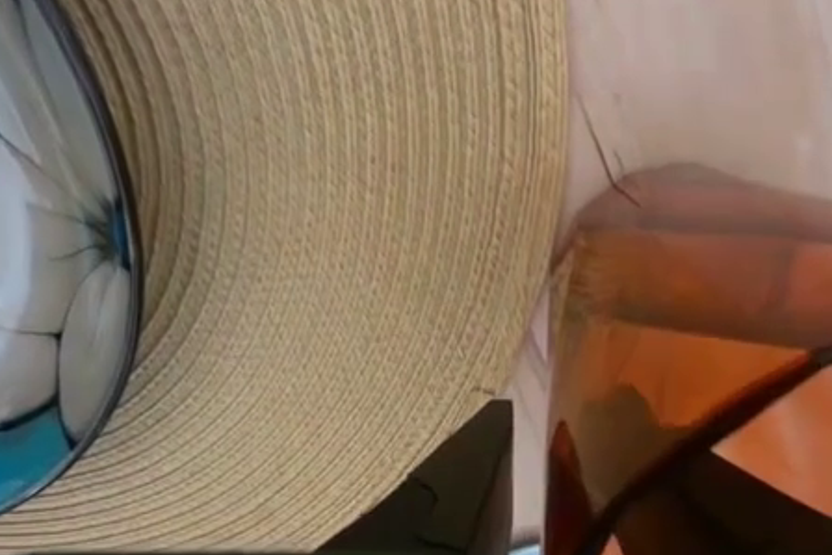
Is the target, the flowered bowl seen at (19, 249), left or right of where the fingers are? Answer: left
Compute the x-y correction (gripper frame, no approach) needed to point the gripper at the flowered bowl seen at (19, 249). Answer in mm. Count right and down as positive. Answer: -131, -20
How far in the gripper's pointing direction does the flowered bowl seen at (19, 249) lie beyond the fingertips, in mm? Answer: 50
